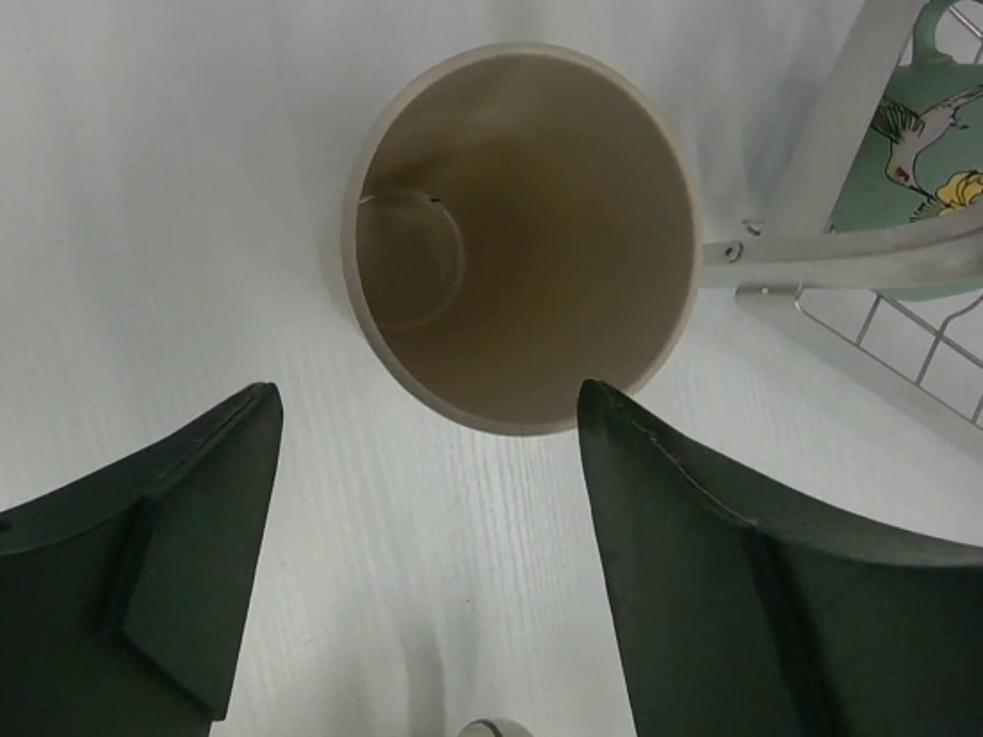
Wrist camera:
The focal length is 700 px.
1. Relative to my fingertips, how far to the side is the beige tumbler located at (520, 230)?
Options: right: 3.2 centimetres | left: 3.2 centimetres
right: 3.2 centimetres
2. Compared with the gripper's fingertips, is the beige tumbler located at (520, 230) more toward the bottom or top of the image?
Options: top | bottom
top
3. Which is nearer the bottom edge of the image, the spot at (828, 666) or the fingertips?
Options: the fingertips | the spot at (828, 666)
the spot at (828, 666)
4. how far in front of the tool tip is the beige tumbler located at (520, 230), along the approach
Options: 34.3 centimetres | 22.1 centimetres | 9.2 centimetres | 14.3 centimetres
9.2 centimetres
